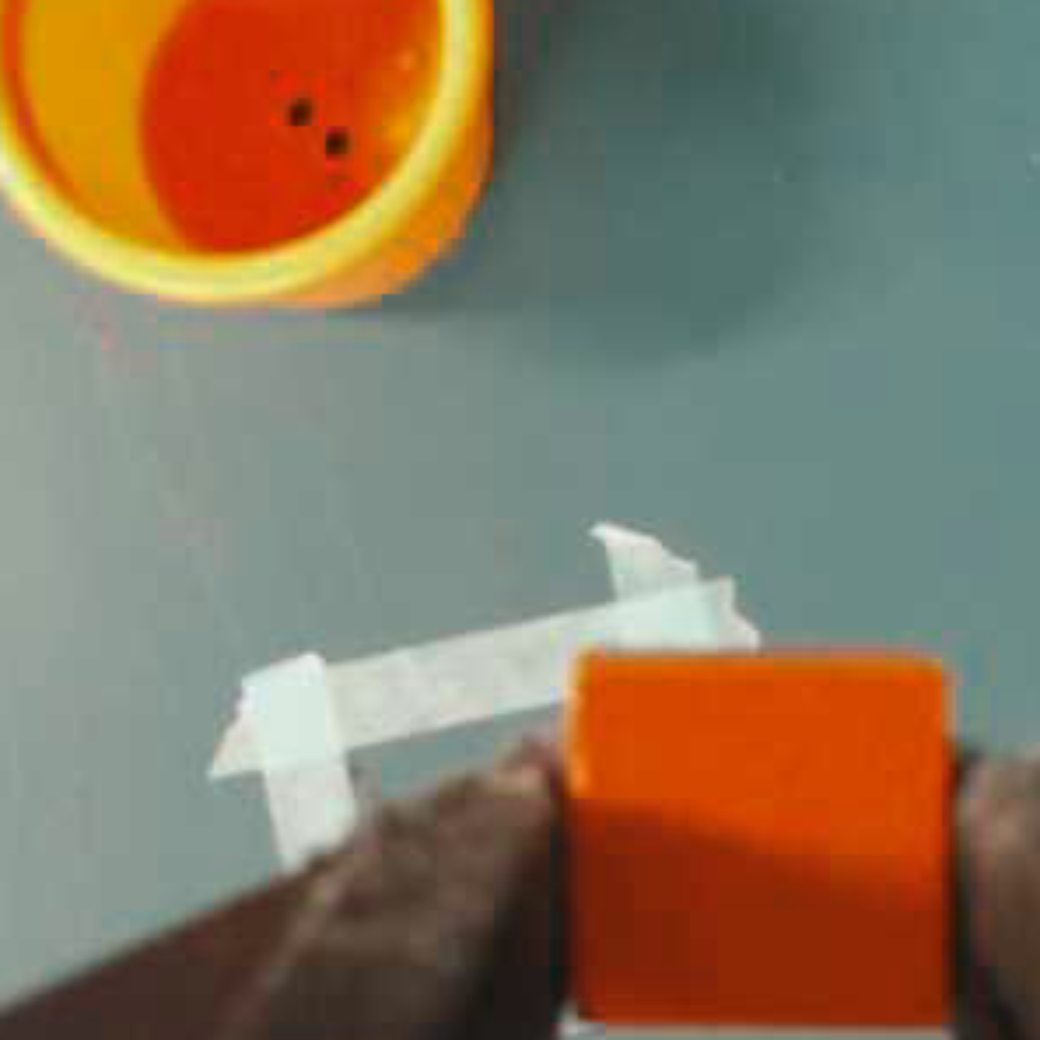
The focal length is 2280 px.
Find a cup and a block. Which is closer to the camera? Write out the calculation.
Cup: pixel (225, 47), depth: about 25.2 cm
Block: pixel (758, 835), depth: about 13.6 cm
Comparison: 13.6 < 25.2
Closer to the camera: block
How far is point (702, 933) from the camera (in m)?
0.137
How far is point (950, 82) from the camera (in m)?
0.256
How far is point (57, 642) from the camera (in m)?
0.266
